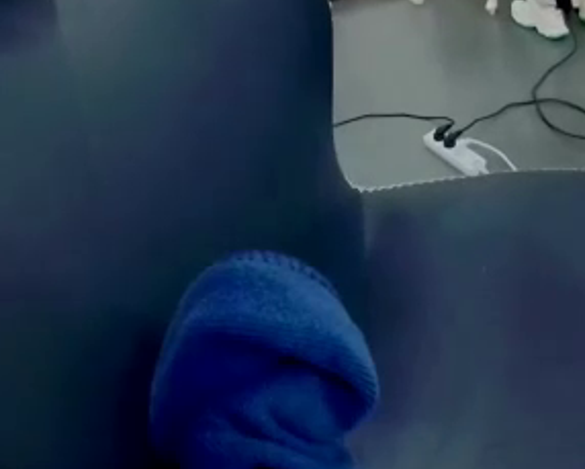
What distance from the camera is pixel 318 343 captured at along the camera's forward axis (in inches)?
3.81

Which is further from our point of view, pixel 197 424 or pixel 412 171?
pixel 412 171

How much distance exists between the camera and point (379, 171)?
101.4 cm

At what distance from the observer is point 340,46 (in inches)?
64.42

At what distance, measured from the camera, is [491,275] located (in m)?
0.27

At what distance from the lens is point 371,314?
294 mm

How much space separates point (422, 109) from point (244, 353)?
47.40 inches

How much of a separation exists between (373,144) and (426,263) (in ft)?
2.85

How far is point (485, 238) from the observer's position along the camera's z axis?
0.966ft

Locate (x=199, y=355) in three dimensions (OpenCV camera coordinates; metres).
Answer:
(-0.028, 0.037, 0.088)

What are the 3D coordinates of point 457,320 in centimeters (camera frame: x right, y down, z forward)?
(14.7, 6.7, 26.3)

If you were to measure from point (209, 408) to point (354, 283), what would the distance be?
0.764ft

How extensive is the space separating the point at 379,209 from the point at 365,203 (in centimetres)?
1.8

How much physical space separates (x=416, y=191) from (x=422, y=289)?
4.72 inches

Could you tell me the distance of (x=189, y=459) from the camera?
0.251ft

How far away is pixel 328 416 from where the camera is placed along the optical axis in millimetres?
95

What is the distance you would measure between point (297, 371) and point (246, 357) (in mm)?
18

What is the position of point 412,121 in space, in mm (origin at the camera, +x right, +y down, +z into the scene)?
(406, -384, 1084)

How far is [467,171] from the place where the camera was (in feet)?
2.83
